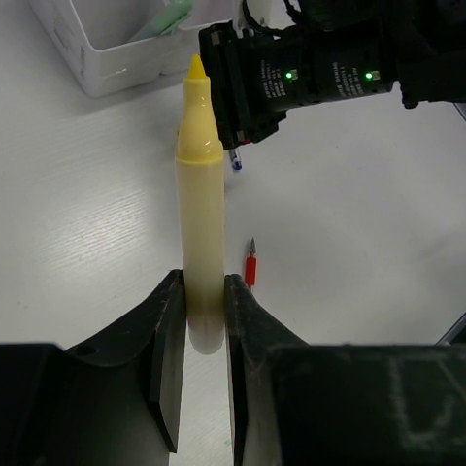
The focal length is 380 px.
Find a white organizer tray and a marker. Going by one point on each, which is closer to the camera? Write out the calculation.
White organizer tray: at (83, 34), depth ≈ 33.6 cm
Marker: at (200, 155), depth ≈ 10.7 cm
Depths: 10.7 < 33.6
Answer: marker
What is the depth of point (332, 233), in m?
0.467
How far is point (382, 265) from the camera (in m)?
0.479
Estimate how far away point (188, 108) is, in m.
0.106
